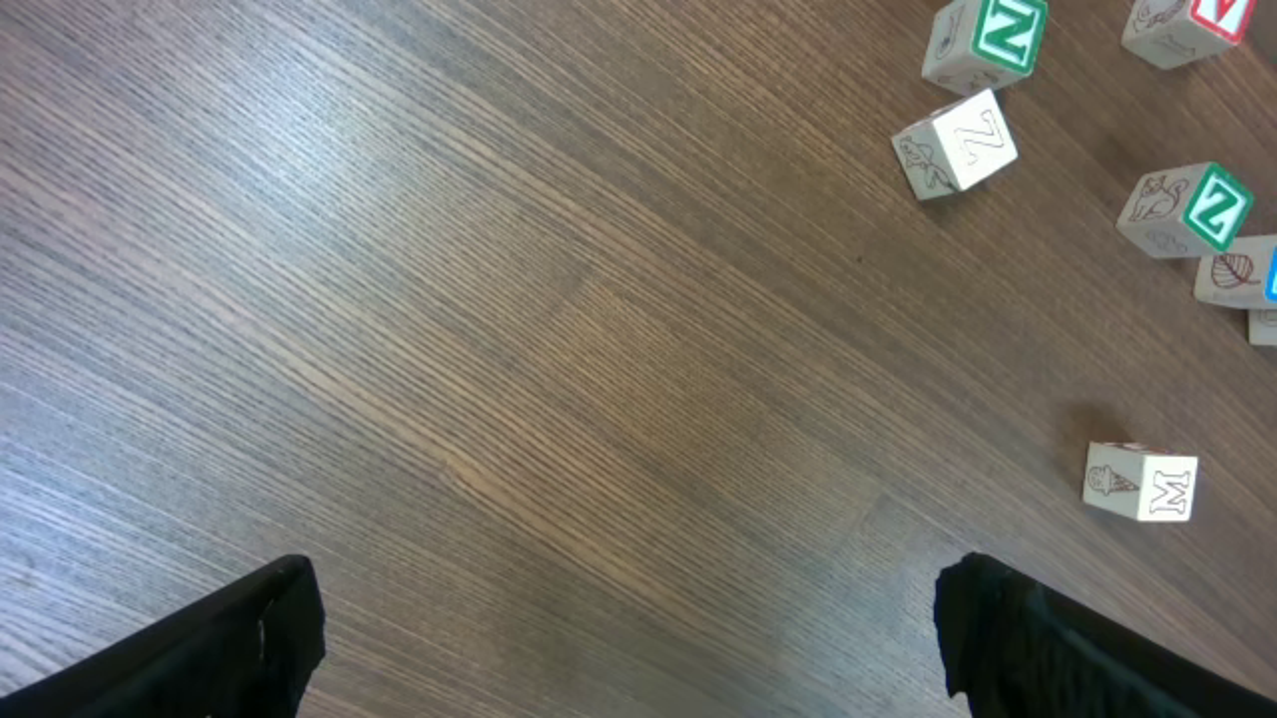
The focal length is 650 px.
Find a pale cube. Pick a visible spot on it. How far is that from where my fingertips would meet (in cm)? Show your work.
Where the fingertips would meet: pixel (633, 589), depth ≈ 9.5 cm
Pale cube: pixel (1142, 479), depth ≈ 28.4 cm
Ahead = object depth − fingertip depth = 28.4 − 9.5 = 18.9 cm
Right of the fingertips ≈ 22.3 cm
Down from the fingertips ≈ 1.9 cm
Total distance = √(ahead² + right² + down²) = √(18.9² + 22.3² + 1.9²) = 29.3 cm
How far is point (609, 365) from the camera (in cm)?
26.0
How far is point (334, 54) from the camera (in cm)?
23.0
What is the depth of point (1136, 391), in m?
0.31
